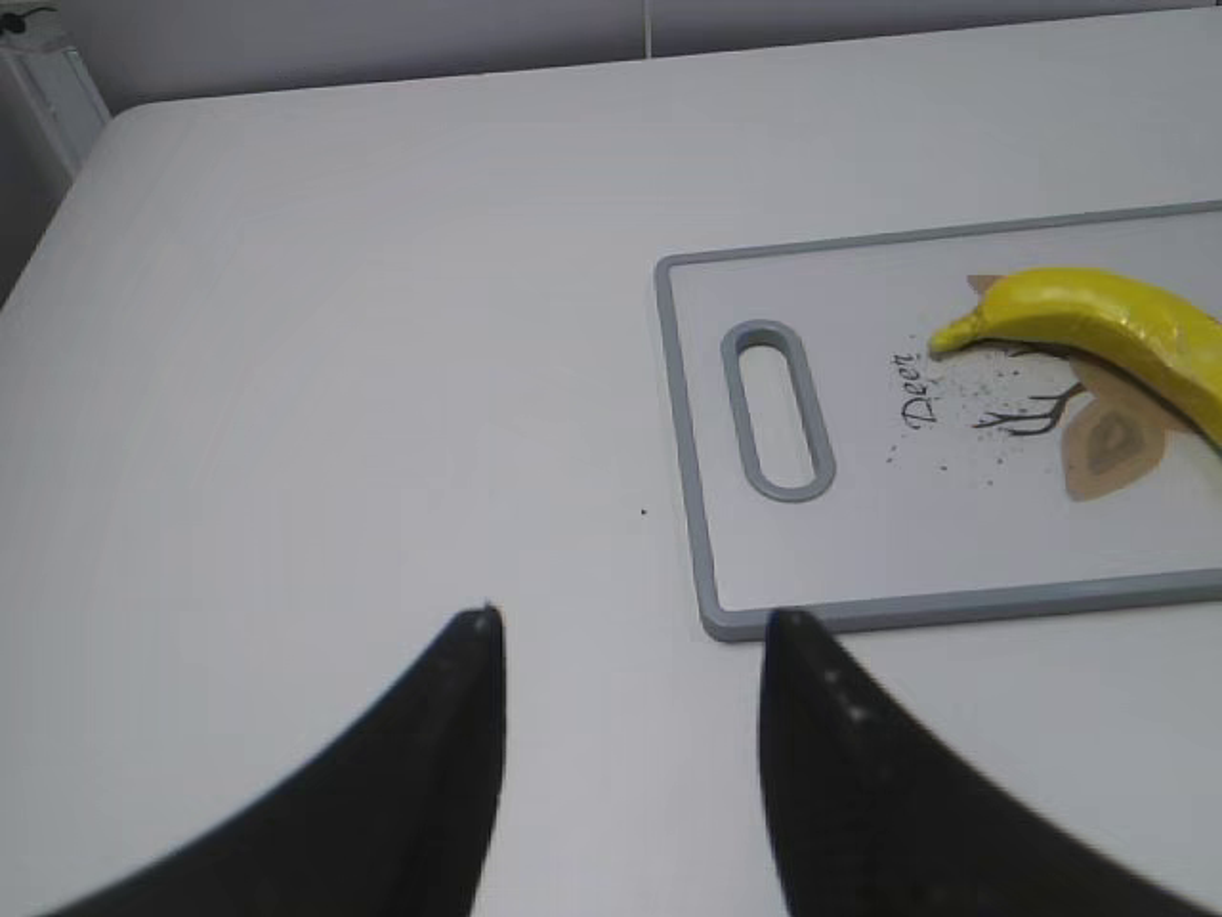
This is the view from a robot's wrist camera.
Going from the banana at (1131, 323) to the board at (944, 511) in camera left/right, up/down and forward/back terms: 89 millimetres left, 81 millimetres down and 21 millimetres back.
Horizontal move in the image needed to bring the banana at (1131, 323) to the handle at (774, 335): left.
Sliding the handle at (774, 335) over to the board at (944, 511) would move it in the image in this vertical direction: down.
